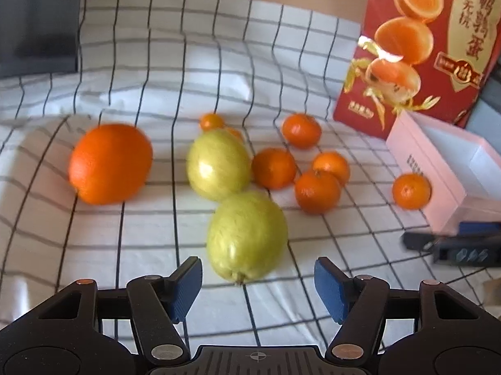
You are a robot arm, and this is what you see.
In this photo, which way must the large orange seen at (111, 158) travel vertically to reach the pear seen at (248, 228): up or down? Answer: Down.
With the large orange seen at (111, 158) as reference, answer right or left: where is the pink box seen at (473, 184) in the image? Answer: Right.
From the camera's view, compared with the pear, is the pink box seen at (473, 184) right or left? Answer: Right.
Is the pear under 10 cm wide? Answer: Yes.
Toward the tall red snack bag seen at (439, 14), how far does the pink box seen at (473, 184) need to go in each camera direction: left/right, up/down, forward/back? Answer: Left 9.6 cm, up 24.7 cm and back 8.6 cm.
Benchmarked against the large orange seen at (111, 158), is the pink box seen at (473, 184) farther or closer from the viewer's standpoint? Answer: Farther.
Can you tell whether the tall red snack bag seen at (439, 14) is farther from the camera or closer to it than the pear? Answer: Farther.
